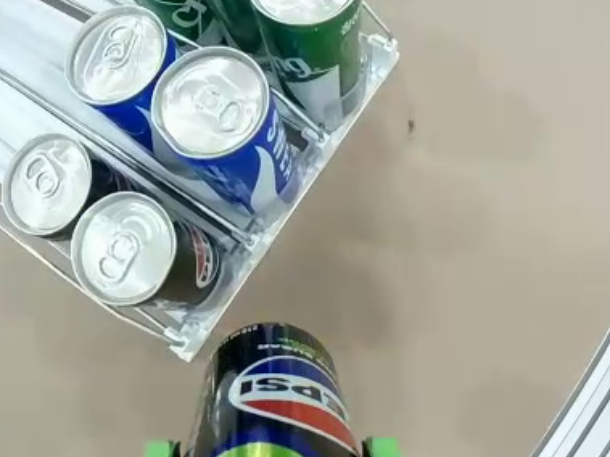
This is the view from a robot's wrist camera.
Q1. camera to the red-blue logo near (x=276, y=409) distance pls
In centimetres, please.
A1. Maybe 13.2 centimetres.

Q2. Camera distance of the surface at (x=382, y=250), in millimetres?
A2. Estimated at 369 millimetres.

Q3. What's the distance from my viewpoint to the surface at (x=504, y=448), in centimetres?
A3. Roughly 34.1 centimetres.

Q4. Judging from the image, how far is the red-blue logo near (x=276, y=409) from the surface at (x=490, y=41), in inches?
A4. ~13.4 inches

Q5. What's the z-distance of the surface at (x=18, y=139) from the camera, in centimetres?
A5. About 39.9 centimetres.

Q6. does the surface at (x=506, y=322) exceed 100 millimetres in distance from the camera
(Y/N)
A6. Y

